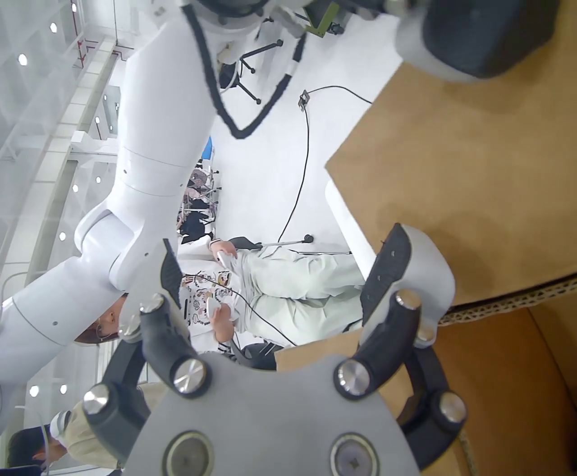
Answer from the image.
Tell me the distance from the viewpoint to pixel 421,141.
0.3 feet
Is pixel 329,102 at a shallower depth than pixel 157,315?
1. Yes 2. No
2.
Tell me the distance from the viewpoint to pixel 305,81.
1. 2.7 feet 2. 1.5 feet 3. 9.2 feet 4. 5.0 feet
4.
how far away is pixel 259,162 from the camera in this shot
1. 10.6 feet 2. 7.5 feet
2.
Report the depth value at pixel 287,225.
1. 1.6 feet 2. 5.6 feet 3. 3.0 feet 4. 0.8 feet
2.
Quick one: depth of pixel 257,96?
1. 7.4 feet 2. 4.2 feet
1.
